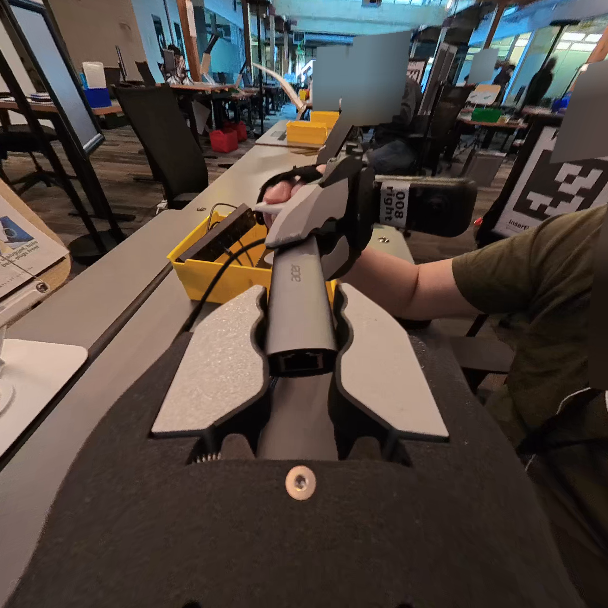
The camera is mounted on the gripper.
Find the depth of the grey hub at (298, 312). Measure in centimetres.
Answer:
The grey hub at (298, 312) sits about 10.6 cm away.
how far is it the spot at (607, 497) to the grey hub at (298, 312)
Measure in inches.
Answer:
The distance is about 15.6 in.
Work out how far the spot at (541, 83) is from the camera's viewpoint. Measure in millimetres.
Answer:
The spot at (541, 83) sits about 4280 mm away.
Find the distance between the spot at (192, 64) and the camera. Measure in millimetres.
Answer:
Close to 4786 mm.
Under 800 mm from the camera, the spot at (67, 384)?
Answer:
Yes.
